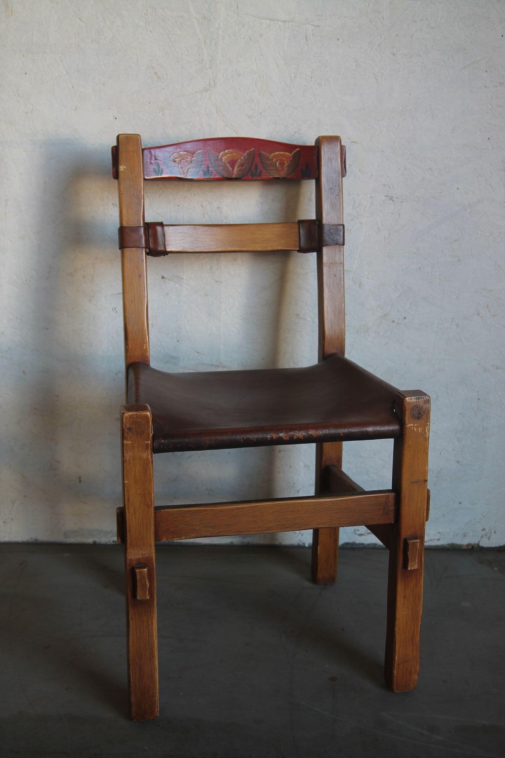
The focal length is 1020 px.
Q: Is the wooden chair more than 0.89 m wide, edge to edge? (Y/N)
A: N
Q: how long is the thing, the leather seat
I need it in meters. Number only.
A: 0.40
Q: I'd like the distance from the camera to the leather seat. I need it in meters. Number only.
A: 1.58
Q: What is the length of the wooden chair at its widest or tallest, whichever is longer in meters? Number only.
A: 0.89
